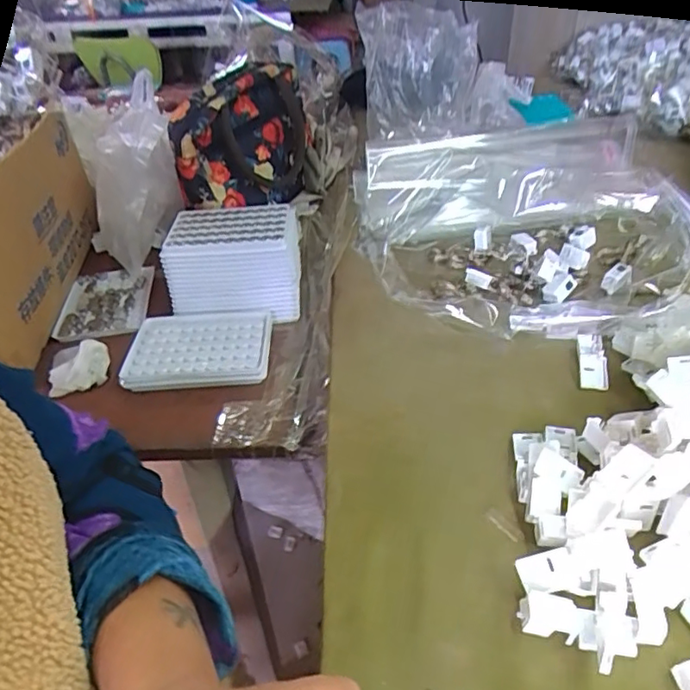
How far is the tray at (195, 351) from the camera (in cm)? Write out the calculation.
Edge pixels: (126, 356), (270, 347)
Actual span: about 13.9 cm
Span in the image = sqrt((270 - 126)^2 + (356 - 347)^2) = 144 px
Focal length: about 570 px
Distance = focal length * actual span / span in the image = 570 * 13.9 / 144 = 55.0 cm
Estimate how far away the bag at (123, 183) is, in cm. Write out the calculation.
Edge pixels: (100, 107), (136, 274)
Actual span: about 19.8 cm
Span in the image = sqrt((136 - 100)^2 + (274 - 107)^2) = 171 px
Distance = focal length * actual span / span in the image = 570 * 19.8 / 171 = 66.0 cm
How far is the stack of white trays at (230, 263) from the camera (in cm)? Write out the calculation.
Edge pixels: (160, 261), (301, 261)
Actual span: about 14.9 cm
Span in the image = 301 - 160 = 141 px
Distance = focal length * actual span / span in the image = 570 * 14.9 / 141 = 60.2 cm
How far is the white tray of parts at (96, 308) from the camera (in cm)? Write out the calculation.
Edge pixels: (52, 338), (154, 267)
Actual span: about 13.8 cm
Span in the image = sqrt((154 - 52)^2 + (338 - 267)^2) = 124 px
Distance = focal length * actual span / span in the image = 570 * 13.8 / 124 = 63.4 cm
